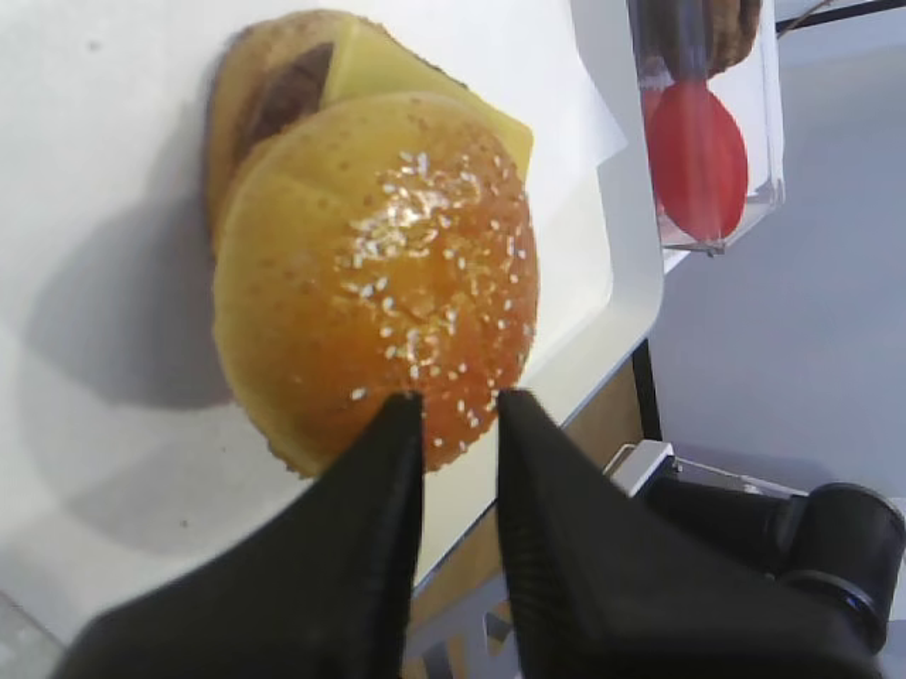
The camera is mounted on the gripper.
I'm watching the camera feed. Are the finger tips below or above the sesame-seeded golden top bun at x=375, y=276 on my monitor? below
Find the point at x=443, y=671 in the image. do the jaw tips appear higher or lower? higher
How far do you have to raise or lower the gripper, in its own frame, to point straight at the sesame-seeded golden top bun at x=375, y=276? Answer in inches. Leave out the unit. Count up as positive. 1.1
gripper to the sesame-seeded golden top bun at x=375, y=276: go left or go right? left
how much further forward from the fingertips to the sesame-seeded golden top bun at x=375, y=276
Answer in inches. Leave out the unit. 0.9
